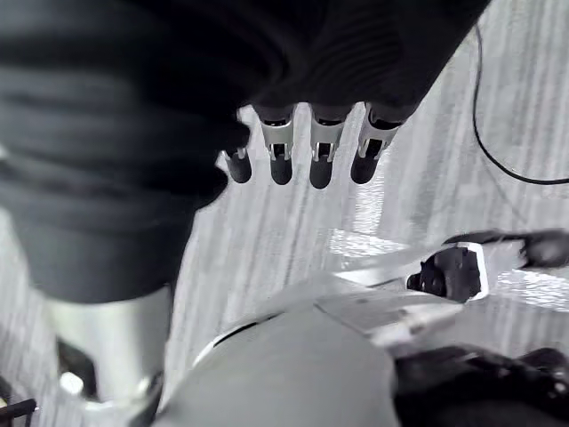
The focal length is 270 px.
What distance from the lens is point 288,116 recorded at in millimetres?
122

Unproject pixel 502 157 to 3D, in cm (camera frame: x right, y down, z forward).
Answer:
(42.3, -12.4, 50.2)

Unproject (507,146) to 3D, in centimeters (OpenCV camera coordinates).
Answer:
(43.2, -14.6, 50.1)

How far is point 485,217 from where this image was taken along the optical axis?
50.3cm

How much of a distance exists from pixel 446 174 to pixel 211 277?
620 millimetres

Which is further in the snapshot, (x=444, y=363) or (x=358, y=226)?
(x=358, y=226)

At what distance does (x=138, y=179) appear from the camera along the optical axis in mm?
51

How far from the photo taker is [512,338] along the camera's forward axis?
46.0 centimetres

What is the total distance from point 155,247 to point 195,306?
0.770m

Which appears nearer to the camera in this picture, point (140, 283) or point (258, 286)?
point (140, 283)

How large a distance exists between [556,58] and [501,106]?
5.04 inches

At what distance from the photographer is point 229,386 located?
113 mm

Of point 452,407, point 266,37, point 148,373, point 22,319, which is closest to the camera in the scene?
point 266,37

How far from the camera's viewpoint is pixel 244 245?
71.8cm

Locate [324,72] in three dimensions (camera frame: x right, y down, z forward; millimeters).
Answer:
(12, -40, 71)

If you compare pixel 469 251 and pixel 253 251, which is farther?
pixel 253 251

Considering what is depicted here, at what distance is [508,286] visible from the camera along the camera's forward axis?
1.559 ft

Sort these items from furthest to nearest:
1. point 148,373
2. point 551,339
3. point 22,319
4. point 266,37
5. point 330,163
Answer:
point 22,319 → point 551,339 → point 330,163 → point 148,373 → point 266,37

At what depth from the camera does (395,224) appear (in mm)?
568

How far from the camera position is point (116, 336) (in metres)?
0.065

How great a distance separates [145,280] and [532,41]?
30.53 inches

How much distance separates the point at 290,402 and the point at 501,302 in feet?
1.786

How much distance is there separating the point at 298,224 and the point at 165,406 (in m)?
0.562
